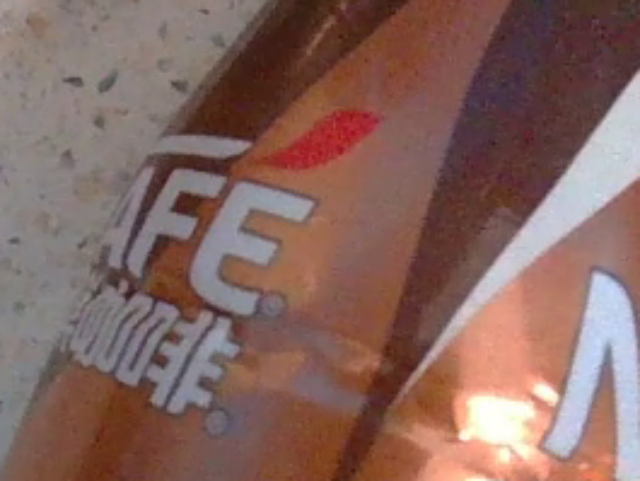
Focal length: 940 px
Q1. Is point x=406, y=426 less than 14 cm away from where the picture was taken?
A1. Yes.

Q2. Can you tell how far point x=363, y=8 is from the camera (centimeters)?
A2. Looks like 7.3 cm.

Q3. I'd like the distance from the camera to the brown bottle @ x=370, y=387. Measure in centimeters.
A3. Around 6.2 cm.

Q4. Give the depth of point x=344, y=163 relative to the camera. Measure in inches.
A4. Maybe 2.7 in.

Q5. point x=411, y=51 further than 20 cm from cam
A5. No.

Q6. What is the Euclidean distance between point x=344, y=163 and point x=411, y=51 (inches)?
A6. Around 0.4 in, point to point.

